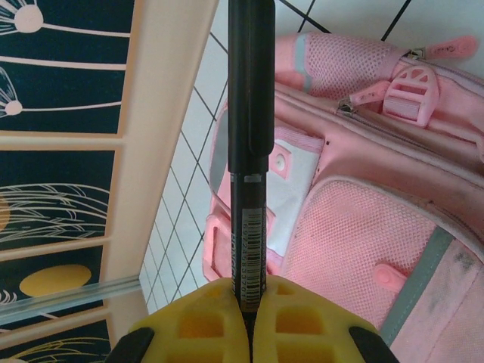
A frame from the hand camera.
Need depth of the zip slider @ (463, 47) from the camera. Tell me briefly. Around 20.3 cm.
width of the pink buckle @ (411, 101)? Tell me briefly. roughly 3.1 cm
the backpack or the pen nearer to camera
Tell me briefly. The pen, by the look of it.
